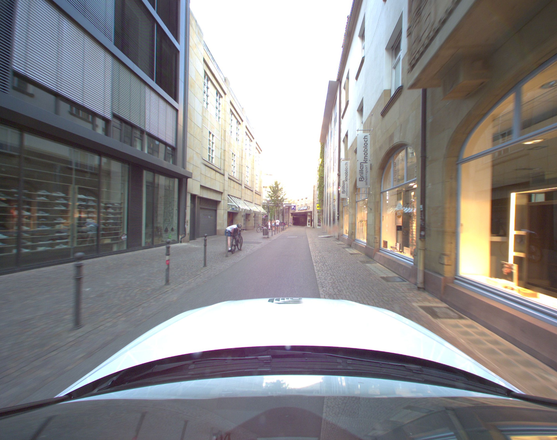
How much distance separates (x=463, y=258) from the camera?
3911 millimetres

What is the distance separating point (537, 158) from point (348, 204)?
7.77 meters

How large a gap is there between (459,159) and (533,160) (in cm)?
370

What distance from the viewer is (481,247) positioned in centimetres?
388

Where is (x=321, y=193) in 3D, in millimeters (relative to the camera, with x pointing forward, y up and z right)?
(29785, 3504, 5632)

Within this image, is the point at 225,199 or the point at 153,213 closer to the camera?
the point at 153,213

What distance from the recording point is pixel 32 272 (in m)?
5.35

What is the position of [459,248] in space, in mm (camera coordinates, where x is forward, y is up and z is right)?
(3904, -555, 3314)

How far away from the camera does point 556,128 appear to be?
2.41 metres

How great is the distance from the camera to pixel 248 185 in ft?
90.7

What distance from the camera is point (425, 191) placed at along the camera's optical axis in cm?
446

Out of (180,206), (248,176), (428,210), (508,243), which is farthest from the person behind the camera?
(248,176)

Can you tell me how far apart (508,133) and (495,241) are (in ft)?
7.70

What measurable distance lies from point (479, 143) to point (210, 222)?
17437mm

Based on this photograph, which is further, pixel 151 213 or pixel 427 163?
pixel 151 213

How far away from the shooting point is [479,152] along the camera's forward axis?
130 inches

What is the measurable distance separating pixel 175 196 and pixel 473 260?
13.2 meters

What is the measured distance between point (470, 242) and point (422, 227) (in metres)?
0.80

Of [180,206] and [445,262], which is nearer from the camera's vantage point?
[445,262]

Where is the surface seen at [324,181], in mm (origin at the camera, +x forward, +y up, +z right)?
(28469, 5090, 5748)

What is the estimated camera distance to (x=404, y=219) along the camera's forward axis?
657 cm

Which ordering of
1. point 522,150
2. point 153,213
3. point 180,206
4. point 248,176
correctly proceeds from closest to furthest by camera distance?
point 522,150 → point 153,213 → point 180,206 → point 248,176

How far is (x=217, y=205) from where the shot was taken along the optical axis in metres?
19.1
